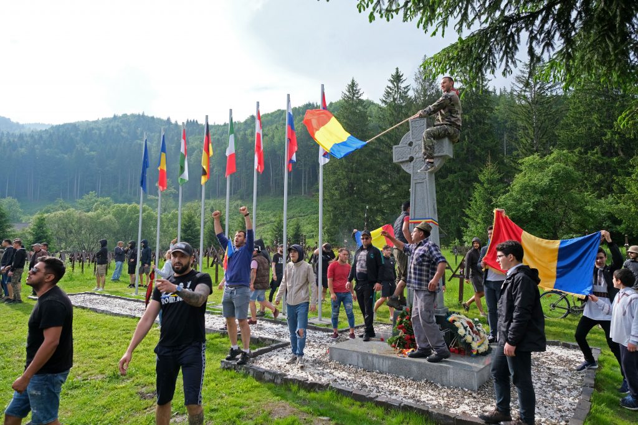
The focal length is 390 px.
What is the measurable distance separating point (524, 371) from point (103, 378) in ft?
18.5

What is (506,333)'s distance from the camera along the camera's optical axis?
3.89 m

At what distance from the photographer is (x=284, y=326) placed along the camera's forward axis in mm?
9266

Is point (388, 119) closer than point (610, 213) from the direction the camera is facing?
No

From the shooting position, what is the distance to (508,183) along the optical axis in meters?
32.8

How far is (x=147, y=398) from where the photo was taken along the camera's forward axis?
505 centimetres

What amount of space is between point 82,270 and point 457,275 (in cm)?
2048

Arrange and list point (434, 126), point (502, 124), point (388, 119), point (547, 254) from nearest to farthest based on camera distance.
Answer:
1. point (434, 126)
2. point (547, 254)
3. point (388, 119)
4. point (502, 124)

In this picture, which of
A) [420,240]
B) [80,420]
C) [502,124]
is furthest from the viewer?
[502,124]

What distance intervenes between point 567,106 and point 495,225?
3495 cm

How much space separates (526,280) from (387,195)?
105ft

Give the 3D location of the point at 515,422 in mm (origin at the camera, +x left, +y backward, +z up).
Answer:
(-1965, -3912, -2106)

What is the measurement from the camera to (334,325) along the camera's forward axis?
8031 mm

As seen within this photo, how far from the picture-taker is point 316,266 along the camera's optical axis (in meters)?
13.6

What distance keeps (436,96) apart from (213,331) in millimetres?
35582

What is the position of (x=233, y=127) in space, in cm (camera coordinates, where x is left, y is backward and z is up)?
(262, -1198, 260)

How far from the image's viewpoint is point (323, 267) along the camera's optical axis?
40.3 ft

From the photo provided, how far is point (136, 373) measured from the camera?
19.6ft

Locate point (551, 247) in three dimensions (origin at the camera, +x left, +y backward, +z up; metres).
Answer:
(-5.12, -8.63, -0.78)

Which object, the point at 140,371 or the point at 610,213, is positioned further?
the point at 610,213

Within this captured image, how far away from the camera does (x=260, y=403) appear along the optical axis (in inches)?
188

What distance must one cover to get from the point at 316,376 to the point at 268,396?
888 mm

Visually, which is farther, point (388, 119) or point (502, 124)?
point (502, 124)
